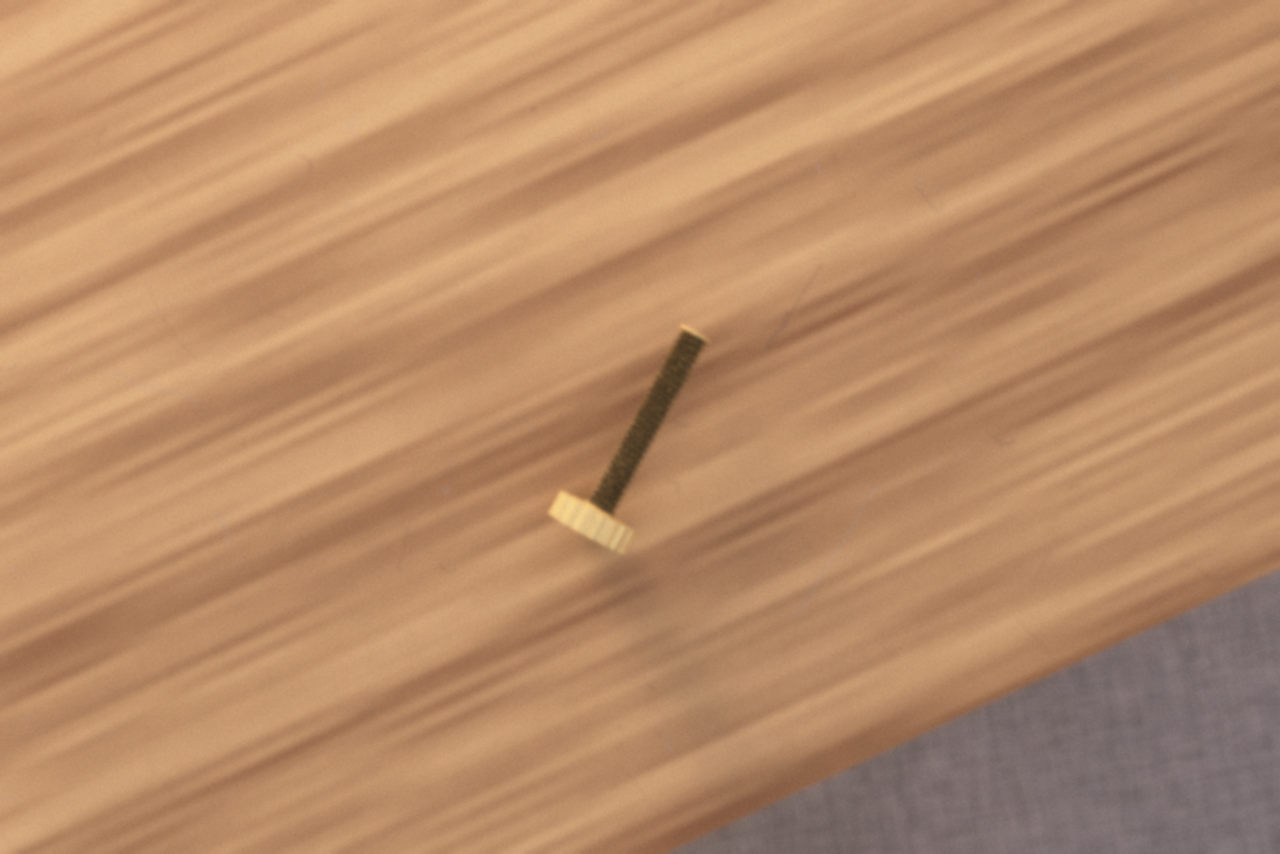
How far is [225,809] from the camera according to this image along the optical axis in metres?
0.28

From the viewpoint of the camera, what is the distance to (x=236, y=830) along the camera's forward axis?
0.929 ft

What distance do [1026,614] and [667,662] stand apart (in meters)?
0.05

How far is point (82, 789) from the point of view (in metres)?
0.28

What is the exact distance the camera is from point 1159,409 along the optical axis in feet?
0.93

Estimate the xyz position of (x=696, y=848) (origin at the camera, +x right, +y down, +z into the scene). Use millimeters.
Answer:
(17, 128, 614)

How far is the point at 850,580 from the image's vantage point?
283 mm

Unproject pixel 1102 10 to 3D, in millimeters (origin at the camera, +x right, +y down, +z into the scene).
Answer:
(65, -59, 284)

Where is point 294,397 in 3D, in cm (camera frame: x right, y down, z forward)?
(-4.9, -0.4, 28.4)

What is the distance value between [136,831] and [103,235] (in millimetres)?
84

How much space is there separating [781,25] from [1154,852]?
40.2 centimetres

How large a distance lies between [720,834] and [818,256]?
36.2 centimetres

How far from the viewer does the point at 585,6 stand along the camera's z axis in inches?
11.19

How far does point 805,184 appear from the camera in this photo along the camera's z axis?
28.4 cm

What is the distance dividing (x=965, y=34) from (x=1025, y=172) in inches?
0.83

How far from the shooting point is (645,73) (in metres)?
0.28

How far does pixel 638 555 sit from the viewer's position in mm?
284

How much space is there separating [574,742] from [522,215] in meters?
0.07
